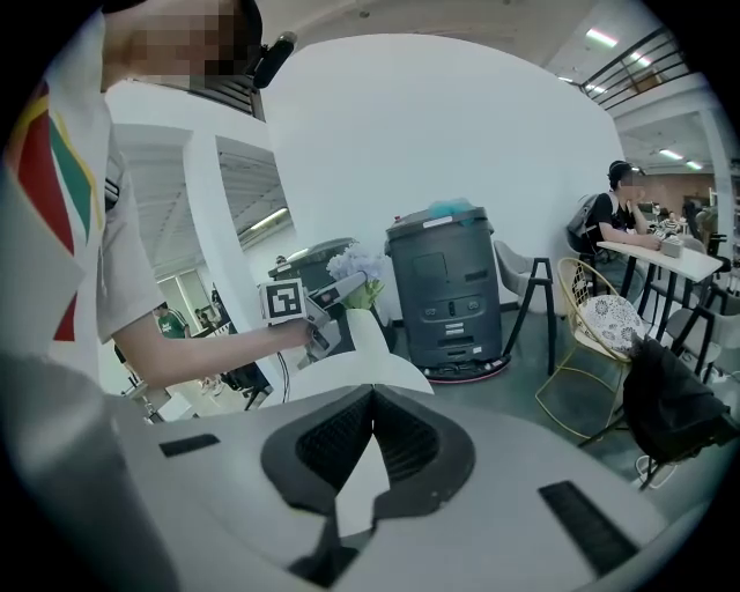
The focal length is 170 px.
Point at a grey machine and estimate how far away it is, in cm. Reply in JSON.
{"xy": [445, 285], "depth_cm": 85.5}
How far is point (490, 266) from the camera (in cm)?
79.0
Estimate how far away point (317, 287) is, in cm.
106.8
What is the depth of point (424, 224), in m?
0.72
